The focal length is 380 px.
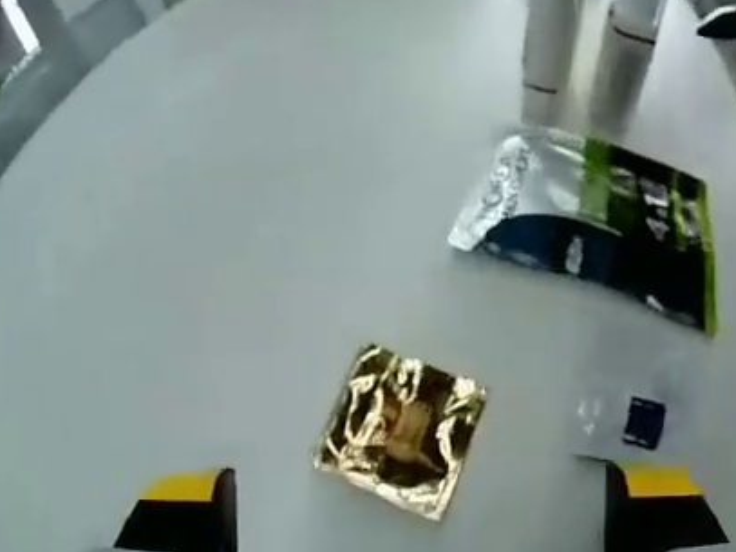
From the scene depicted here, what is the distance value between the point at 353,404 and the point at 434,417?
0.037m

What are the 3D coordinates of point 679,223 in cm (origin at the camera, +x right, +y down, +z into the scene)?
(18.6, -3.7, 17.4)

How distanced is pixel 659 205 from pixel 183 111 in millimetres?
424

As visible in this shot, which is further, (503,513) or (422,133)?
(422,133)

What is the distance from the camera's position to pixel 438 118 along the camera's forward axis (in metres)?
0.252

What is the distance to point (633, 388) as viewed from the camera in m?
0.142

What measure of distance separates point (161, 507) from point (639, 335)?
8.08 inches

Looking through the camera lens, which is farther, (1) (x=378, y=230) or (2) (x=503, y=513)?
(1) (x=378, y=230)

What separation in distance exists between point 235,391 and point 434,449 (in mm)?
102

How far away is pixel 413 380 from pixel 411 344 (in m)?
0.017

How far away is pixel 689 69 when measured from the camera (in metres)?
0.260

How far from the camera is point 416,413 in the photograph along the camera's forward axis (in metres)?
0.159

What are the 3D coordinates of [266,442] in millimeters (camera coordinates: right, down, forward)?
(-50, 77, 165)

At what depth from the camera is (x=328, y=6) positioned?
0.422 meters

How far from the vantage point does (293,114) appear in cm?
28.7

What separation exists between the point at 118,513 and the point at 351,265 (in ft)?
0.669

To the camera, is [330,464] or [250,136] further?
[250,136]

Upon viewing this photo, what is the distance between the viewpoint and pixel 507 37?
12.13 inches

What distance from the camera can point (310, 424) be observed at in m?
0.166

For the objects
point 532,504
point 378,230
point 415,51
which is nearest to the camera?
point 532,504

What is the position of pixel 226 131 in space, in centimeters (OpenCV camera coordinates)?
(-12.3, -12.5, 29.8)

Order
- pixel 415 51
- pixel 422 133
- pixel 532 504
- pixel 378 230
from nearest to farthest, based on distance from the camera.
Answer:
pixel 532 504
pixel 378 230
pixel 422 133
pixel 415 51

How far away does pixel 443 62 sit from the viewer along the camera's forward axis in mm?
293
